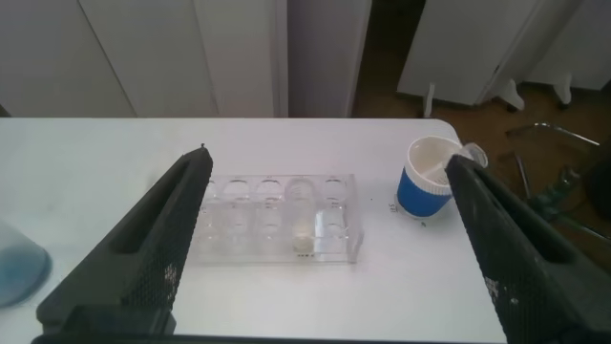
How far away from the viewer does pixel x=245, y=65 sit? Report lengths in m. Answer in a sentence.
Measured from the camera, pixel x=245, y=65 is 1.028 meters away.

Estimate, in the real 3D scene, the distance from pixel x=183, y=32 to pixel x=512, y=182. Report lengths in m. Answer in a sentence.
Pixel x=512, y=182 lies at a distance from pixel x=183, y=32 of about 1.430 meters.

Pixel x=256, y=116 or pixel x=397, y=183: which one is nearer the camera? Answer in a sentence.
Comparing how far pixel x=256, y=116 and pixel x=397, y=183 are from the camera, the nearer is pixel x=397, y=183.

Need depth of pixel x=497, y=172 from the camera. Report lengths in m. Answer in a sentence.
In camera coordinates, pixel x=497, y=172 has a depth of 1.325 meters.

